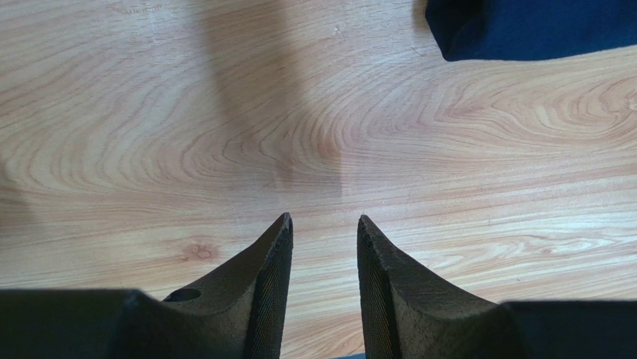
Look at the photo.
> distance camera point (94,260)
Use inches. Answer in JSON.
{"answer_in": 6.5}
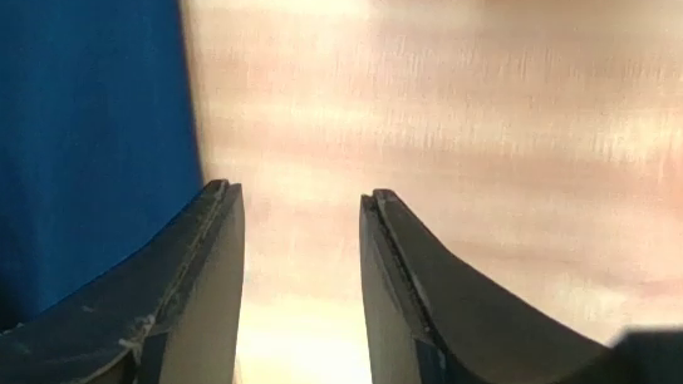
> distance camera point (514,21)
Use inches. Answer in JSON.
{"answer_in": 6.8}
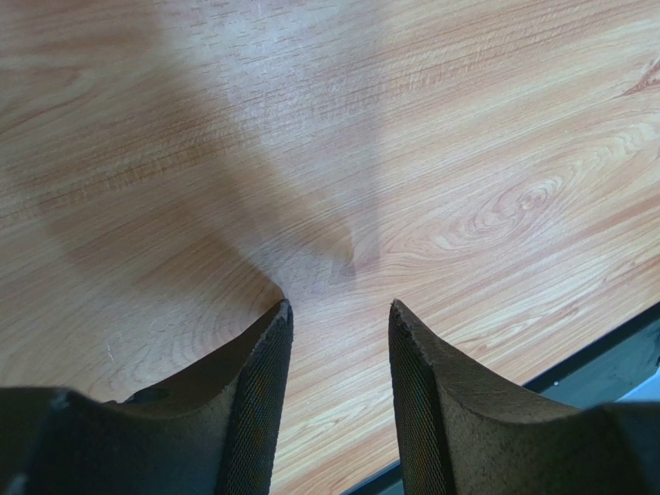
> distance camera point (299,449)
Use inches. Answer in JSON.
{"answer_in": 8.3}
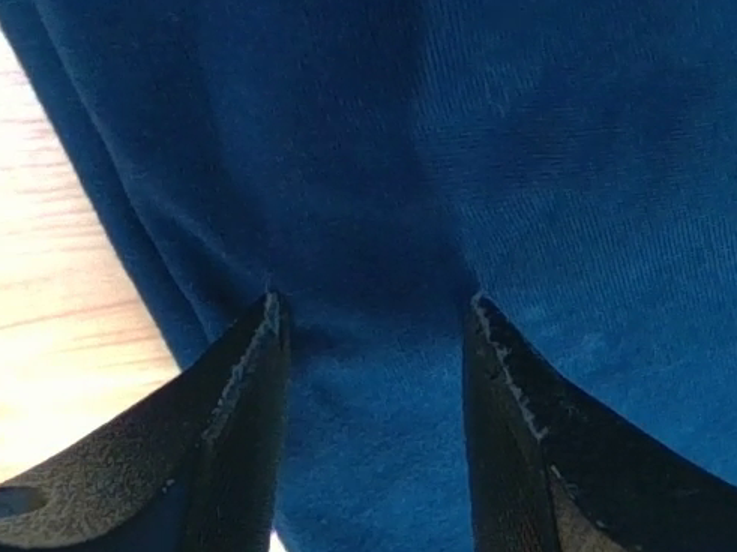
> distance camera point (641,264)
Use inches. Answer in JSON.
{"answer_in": 6.1}
